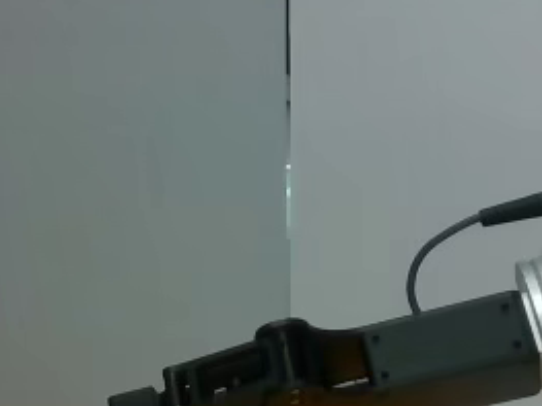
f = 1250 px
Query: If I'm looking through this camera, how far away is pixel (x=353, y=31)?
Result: 98.1 centimetres, roughly.
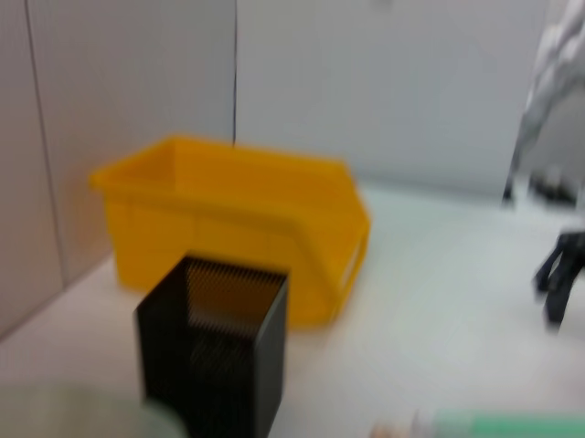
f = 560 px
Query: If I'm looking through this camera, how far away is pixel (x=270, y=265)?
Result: 44.8 centimetres, roughly.
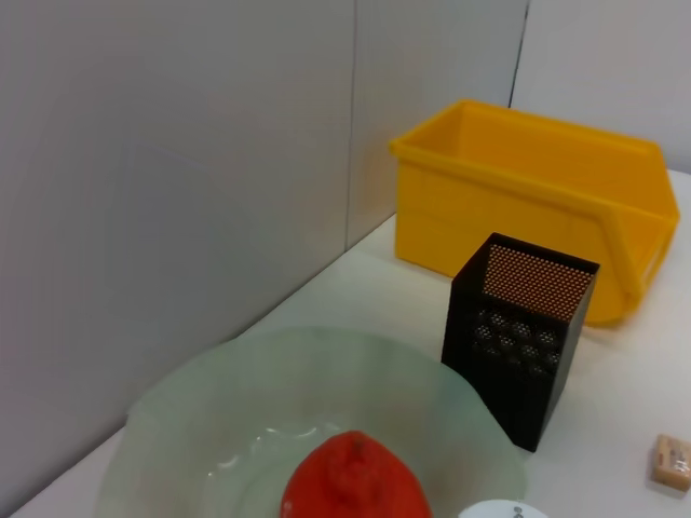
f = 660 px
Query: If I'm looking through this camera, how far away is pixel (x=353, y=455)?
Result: 32.7 centimetres, roughly.
